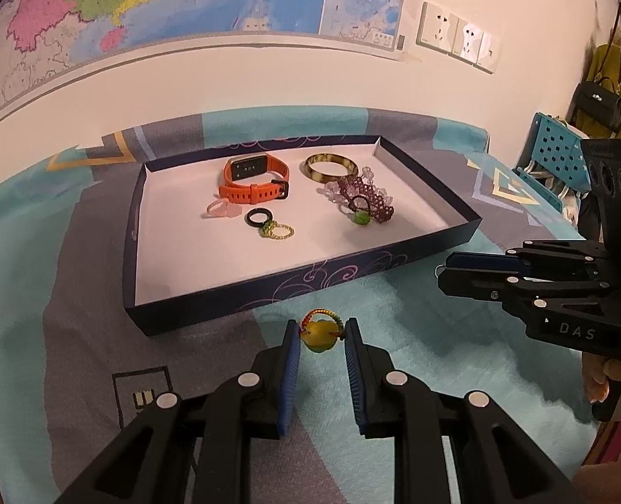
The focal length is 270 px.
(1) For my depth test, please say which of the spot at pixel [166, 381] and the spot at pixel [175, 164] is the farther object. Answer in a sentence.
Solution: Between the spot at pixel [166, 381] and the spot at pixel [175, 164], the more distant from the lens is the spot at pixel [175, 164].
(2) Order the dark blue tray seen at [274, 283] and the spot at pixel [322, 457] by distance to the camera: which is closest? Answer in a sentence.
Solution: From the camera's viewpoint, the closer of the dark blue tray seen at [274, 283] and the spot at pixel [322, 457] is the spot at pixel [322, 457].
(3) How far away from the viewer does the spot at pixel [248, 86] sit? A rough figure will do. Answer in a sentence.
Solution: The spot at pixel [248, 86] sits 31 centimeters from the camera.
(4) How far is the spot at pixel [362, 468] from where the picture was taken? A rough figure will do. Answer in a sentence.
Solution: The estimated depth of the spot at pixel [362, 468] from the camera is 11 centimeters.
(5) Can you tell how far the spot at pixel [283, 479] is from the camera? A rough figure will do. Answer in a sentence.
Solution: The spot at pixel [283, 479] has a depth from the camera of 10 centimeters.
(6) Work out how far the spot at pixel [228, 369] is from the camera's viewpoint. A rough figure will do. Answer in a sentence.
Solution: The spot at pixel [228, 369] appears at a camera distance of 14 centimeters.
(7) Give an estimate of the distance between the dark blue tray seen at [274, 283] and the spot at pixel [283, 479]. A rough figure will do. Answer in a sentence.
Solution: Taking depth into account, the dark blue tray seen at [274, 283] and the spot at pixel [283, 479] are 11 centimeters apart.
